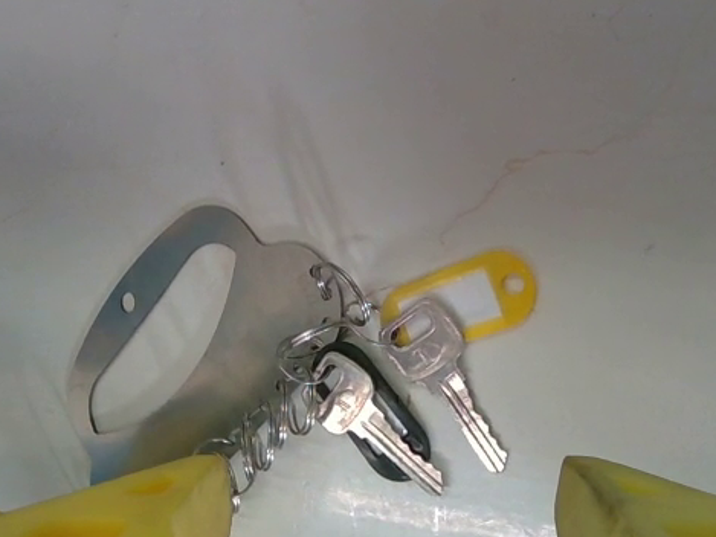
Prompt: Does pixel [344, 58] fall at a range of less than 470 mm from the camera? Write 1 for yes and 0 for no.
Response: 1

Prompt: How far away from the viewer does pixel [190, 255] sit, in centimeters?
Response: 22.3 cm.

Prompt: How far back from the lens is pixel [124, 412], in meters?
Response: 0.242 m.

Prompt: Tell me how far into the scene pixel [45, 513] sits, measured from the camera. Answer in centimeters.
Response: 7.4 cm.

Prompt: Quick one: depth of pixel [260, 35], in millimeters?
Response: 205 mm.

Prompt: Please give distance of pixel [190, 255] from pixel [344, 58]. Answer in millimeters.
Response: 90 mm.

